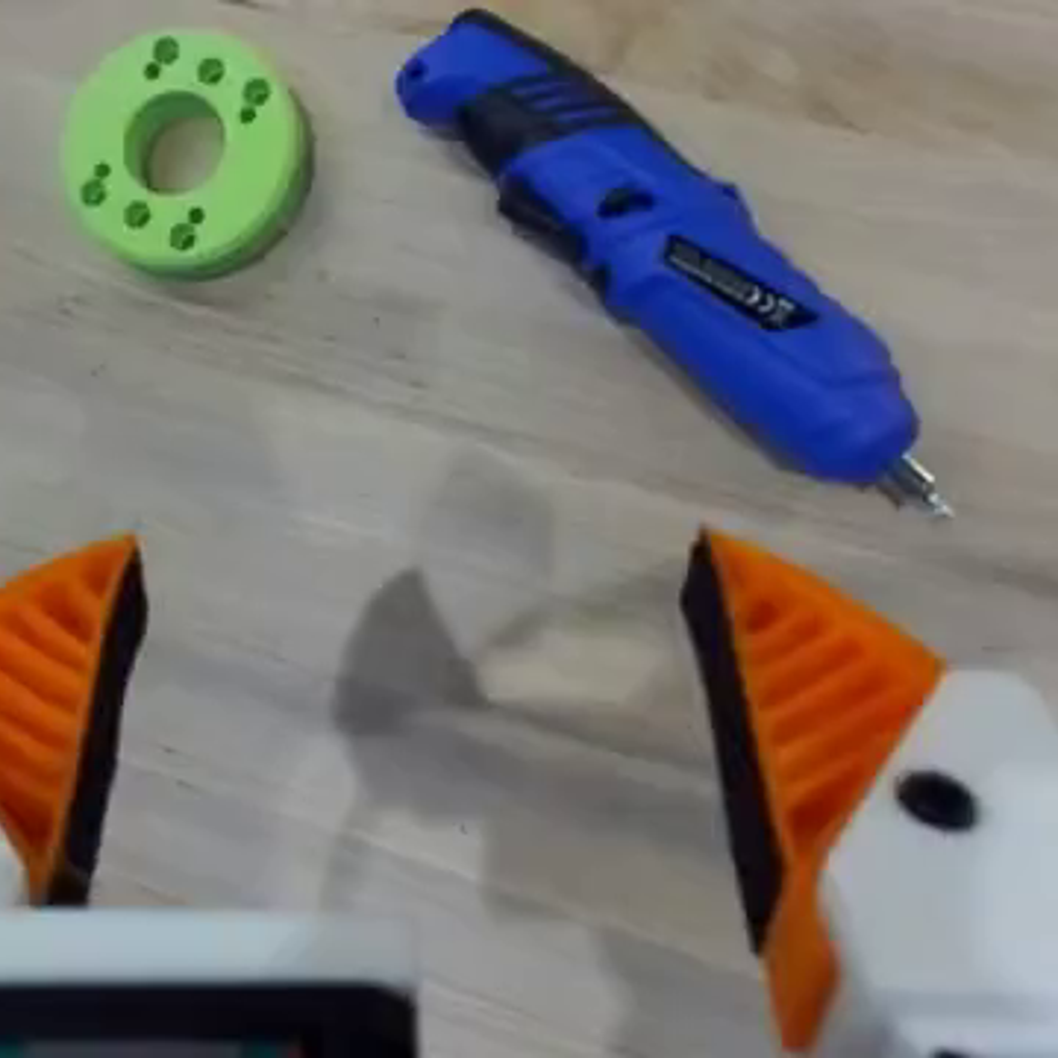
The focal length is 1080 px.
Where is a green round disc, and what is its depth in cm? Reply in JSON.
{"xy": [177, 74], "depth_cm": 38.5}
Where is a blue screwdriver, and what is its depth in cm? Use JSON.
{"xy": [621, 207], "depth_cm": 34.0}
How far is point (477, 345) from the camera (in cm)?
38.1
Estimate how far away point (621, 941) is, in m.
0.360
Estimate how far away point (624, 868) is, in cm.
36.1
